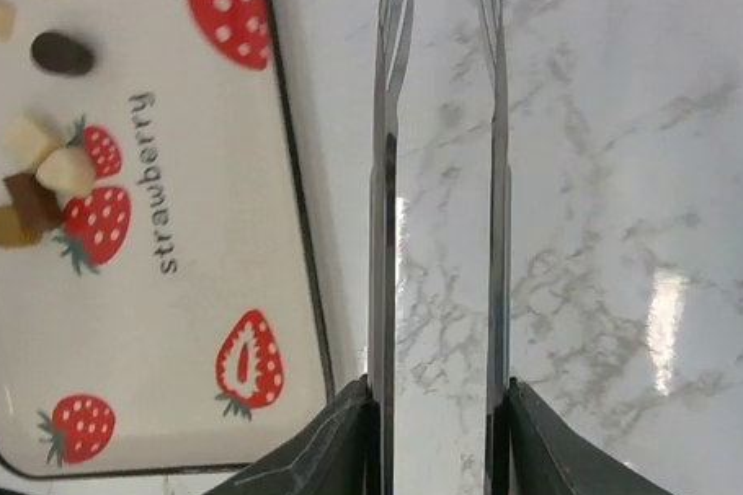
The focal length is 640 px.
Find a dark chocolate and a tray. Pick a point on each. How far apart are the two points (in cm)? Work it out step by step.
Dark chocolate: at (62, 56), depth ≈ 36.5 cm
Tray: at (157, 345), depth ≈ 39.7 cm
Difference across the image ≈ 17.4 cm
Depth difference = 39.7 − 36.5 = 3.2 cm
Straight-line distance = √(difference across the image² + depth difference²) = √(17.4² + 3.2²) = 17.7 cm
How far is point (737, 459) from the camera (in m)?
0.325
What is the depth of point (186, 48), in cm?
36.4
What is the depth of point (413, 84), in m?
0.339
